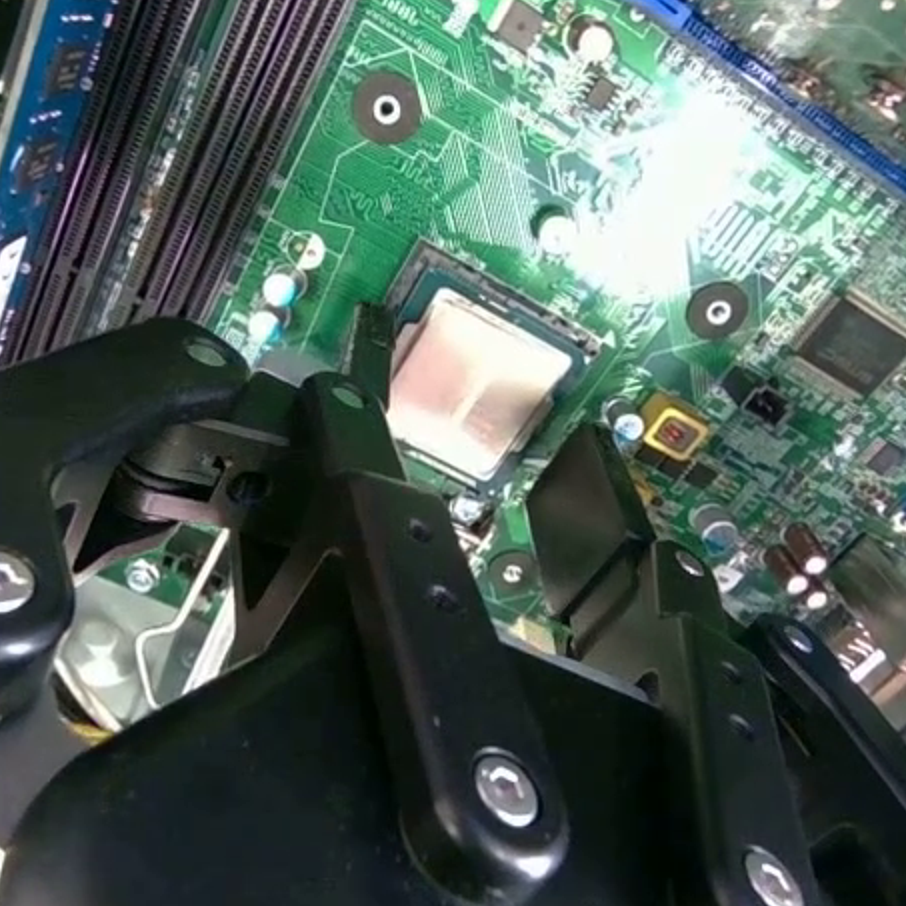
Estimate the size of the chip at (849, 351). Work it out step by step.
Physical size ≈ 1.7 cm
Edges: (830, 380), (879, 310)
Apparent size = sqrt((879 - 830)^2 + (380 - 310)^2) = 85 px
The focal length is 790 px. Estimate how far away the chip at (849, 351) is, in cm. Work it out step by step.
Distance = focal length * physical size / apparent size = 790 * 1.7 / 85 = 15.8 cm
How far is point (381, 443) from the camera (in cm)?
10.6
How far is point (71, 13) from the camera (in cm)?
10.9
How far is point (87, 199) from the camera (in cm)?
14.0
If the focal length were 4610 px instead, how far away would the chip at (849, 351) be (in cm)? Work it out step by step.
Distance = focal length * physical size / apparent size = 4610 * 1.7 / 85 = 92.2 cm
